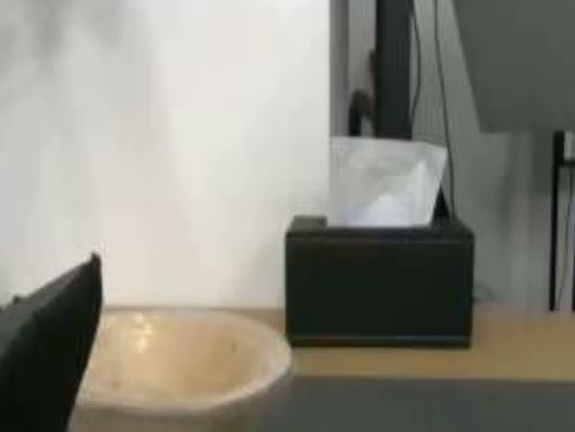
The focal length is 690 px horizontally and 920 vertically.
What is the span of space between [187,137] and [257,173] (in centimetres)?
9.6

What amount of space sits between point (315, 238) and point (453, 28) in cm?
240.1

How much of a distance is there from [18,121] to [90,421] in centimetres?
56.3

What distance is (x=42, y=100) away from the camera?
0.90 meters

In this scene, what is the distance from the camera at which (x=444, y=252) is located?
2.307 feet

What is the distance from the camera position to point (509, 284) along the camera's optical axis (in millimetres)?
2989

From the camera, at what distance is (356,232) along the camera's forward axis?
0.72m

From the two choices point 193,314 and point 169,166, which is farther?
point 169,166

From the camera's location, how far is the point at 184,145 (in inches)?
34.67

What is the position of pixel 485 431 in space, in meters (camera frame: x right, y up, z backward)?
(0.153, -0.124, -0.512)

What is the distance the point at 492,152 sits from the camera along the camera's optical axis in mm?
2962

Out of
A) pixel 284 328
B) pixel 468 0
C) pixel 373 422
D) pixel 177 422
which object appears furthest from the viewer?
pixel 468 0

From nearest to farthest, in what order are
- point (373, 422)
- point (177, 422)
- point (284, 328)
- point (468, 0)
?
point (177, 422) < point (373, 422) < point (284, 328) < point (468, 0)

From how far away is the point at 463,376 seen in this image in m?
0.62

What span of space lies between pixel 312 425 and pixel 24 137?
21.78 inches

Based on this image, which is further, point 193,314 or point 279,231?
point 279,231

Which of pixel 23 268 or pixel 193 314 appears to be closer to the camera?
pixel 193 314

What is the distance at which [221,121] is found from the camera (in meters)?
0.87

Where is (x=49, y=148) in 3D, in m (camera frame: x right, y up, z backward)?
(-0.306, 0.064, -0.905)

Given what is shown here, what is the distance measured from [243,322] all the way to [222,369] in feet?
0.10

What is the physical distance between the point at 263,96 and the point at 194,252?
17.3 centimetres

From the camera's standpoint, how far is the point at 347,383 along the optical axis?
62.0 cm

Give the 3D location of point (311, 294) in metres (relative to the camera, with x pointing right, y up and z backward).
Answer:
(0.026, -0.063, -0.718)
